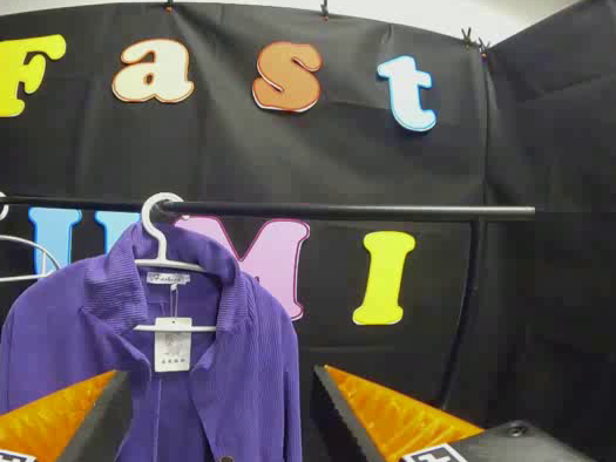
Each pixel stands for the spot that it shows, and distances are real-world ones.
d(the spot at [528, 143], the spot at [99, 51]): 1.371 m.
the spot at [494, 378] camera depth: 1.061 m.
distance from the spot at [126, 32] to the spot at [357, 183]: 0.853 m.
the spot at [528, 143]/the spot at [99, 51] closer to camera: The spot at [99, 51].
